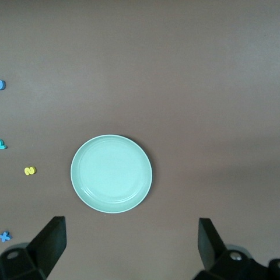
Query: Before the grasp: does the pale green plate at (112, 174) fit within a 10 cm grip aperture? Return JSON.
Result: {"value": false}
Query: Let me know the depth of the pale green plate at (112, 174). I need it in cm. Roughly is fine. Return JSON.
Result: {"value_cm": 57}
